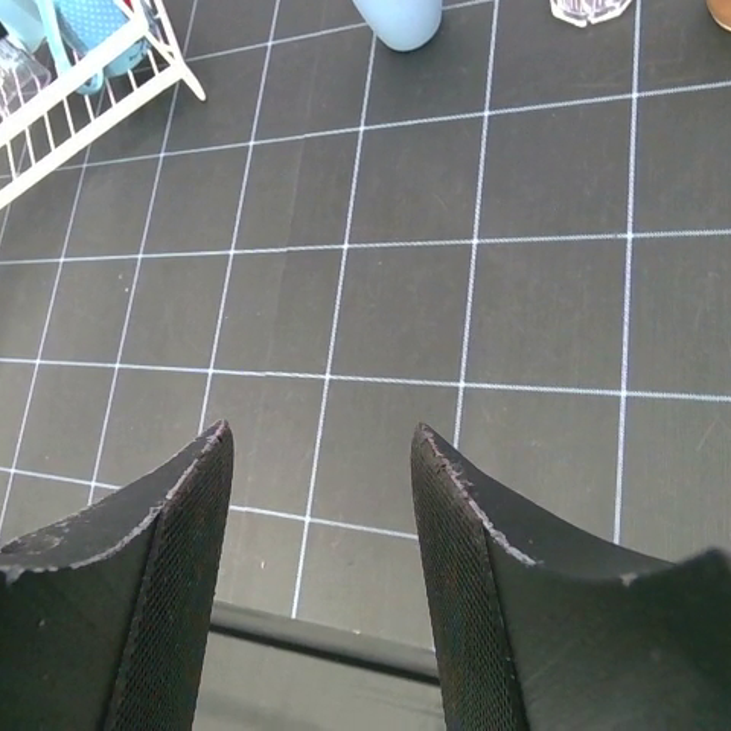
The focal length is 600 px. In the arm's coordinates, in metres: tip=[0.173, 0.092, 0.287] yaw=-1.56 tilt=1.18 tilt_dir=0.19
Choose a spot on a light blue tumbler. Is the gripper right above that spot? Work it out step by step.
Light blue tumbler: at (405, 23)
Where the gripper would land: (496, 495)
Error right in the picture ≈ -0.038 m
Error up in the picture ≈ 0.365 m
Picture right, in the arm's axes = (cos(yaw), sin(yaw)) = (cos(-1.56), sin(-1.56)) = (0.011, -1.000)
Picture up, in the arm's axes = (-sin(yaw), cos(yaw)) = (1.000, 0.011)
Move = error right × picture right + error up × picture up = -0.038 × (0.011, -1.000) + 0.365 × (1.000, 0.011) = (0.365, 0.042) m
Target = tip + move = (0.173, 0.092) + (0.365, 0.042) = (0.538, 0.134) m
Distance to move = √(0.365² + 0.042²) = 0.367 m
Lined up (within 0.02 m)? 0.367 ≥ 0.02, so no
